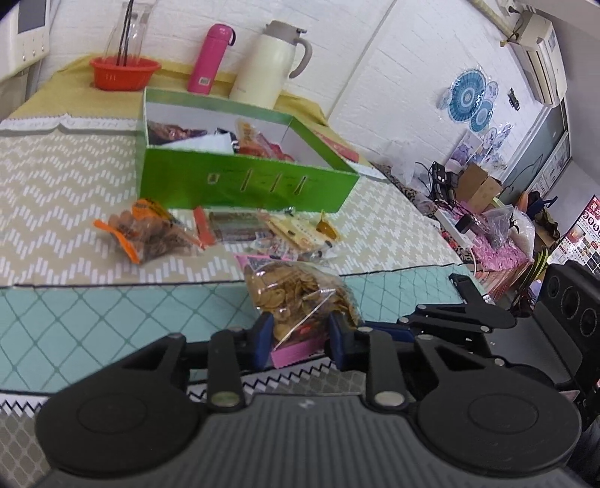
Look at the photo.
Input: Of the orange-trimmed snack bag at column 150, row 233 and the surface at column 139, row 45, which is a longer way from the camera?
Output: The surface at column 139, row 45 is farther.
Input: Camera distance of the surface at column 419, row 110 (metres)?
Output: The depth is 1.046 metres.
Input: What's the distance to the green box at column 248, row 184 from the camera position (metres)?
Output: Depth: 0.288 metres.
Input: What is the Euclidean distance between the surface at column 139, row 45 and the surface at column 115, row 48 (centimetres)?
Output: About 5.9 centimetres apart.
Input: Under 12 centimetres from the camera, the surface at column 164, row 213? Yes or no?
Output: no
